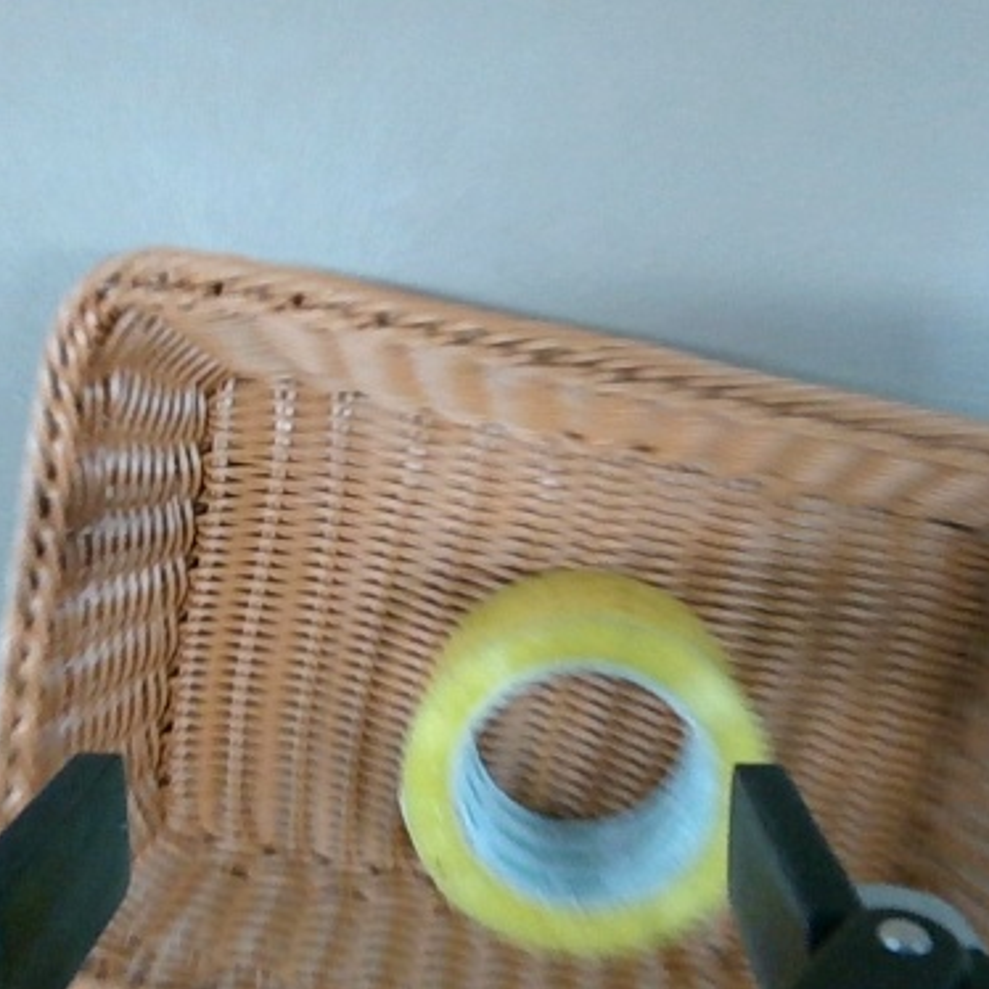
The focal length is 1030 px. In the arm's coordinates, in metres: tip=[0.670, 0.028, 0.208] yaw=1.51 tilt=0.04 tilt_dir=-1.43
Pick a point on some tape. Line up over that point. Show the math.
Tape: pixel (564, 617)
Where the gripper would land: (490, 554)
Gap right in the picture ~ 0.025 m
Gap up in the picture ~ -0.011 m
Picture right, in the arm's axes = (cos(yaw), sin(yaw)) = (cos(1.51), sin(1.51)) = (0.061, 0.998)
Picture up, in the arm's axes = (-sin(yaw), cos(yaw)) = (-0.998, 0.061)
Move = gap right * picture right + gap up * picture up = 0.025 * (0.061, 0.998) + (-0.011) * (-0.998, 0.061) = (0.013, 0.024) m
Goal = tip + move = (0.670, 0.028) + (0.013, 0.024) = (0.683, 0.052) m
Length of the move = sqrt(0.013**2 + 0.024**2) = 0.027 m
Lined up before moving (within 0.02 m)? 0.027 >= 0.02, so no
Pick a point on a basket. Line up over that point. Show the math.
Basket: pixel (170, 580)
Where the gripper would land: (490, 554)
Gap right in the picture ~ -0.113 m
Gap up in the picture ~ -0.007 m
Picture right, in the arm's axes = (cos(yaw), sin(yaw)) = (cos(1.51), sin(1.51)) = (0.061, 0.998)
Picture up, in the arm's axes = (-sin(yaw), cos(yaw)) = (-0.998, 0.061)
Move = gap right * picture right + gap up * picture up = -0.113 * (0.061, 0.998) + (-0.007) * (-0.998, 0.061) = (0.000, -0.113) m
Goal = tip + move = (0.670, 0.028) + (0.000, -0.113) = (0.670, -0.085) m
Length of the move = sqrt(0.000**2 + (-0.113)**2) = 0.113 m
Lined up before moving (within 0.02 m)? 0.113 >= 0.02, so no
